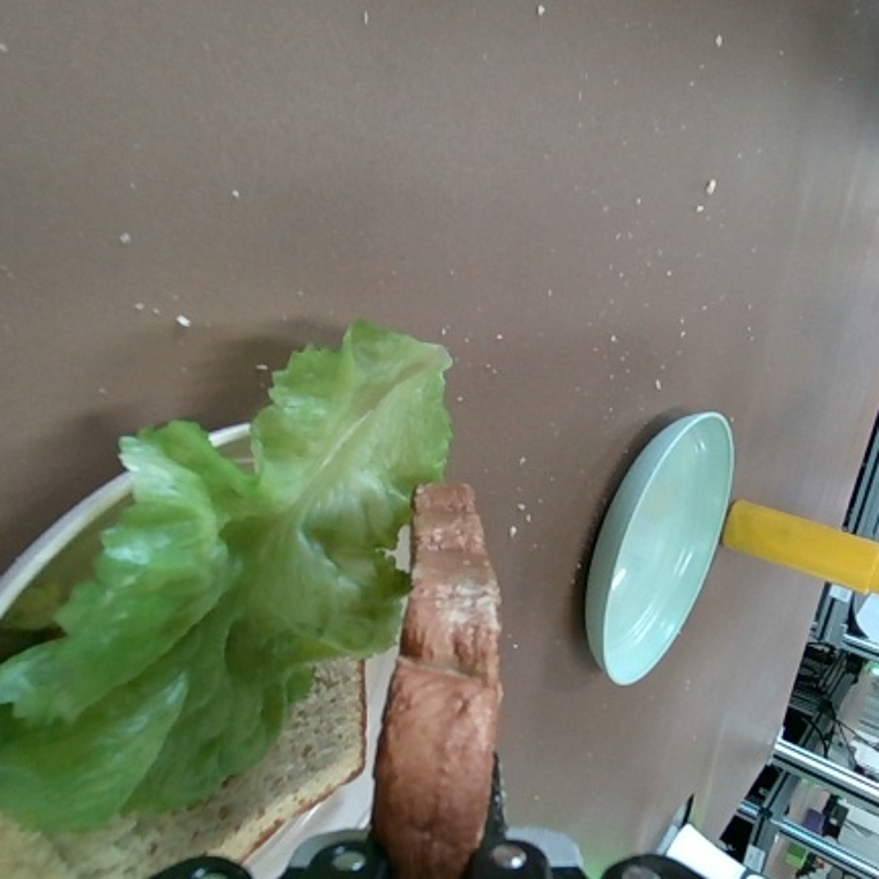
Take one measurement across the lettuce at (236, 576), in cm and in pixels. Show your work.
Physical span ≈ 15.3 cm
Endpoints: (72, 833), (393, 331)
Span in pixels = sqrt((393 - 72)^2 + (833 - 331)^2) = 596 px
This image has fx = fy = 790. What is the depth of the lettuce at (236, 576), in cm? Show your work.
Distance = focal length * physical span / span in pixels = 790 * 15.3 / 596 = 20.3 cm
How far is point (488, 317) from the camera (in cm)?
33.3
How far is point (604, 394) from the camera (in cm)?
44.8
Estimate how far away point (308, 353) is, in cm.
21.2
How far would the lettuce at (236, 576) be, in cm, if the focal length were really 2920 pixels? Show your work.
Distance = focal length * physical span / span in pixels = 2920 * 15.3 / 596 = 75.0 cm
